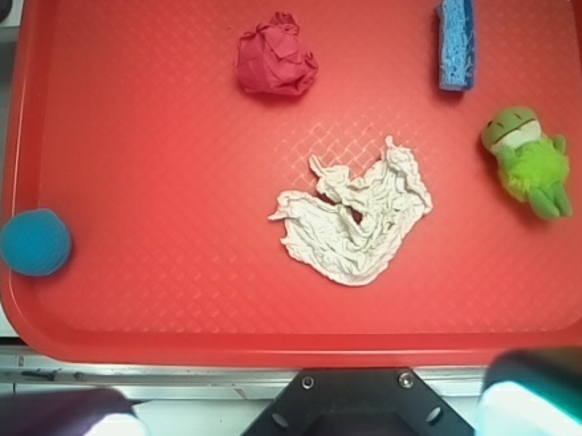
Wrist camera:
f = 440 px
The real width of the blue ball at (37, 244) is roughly 4 centimetres.
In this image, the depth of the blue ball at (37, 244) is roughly 25 centimetres.
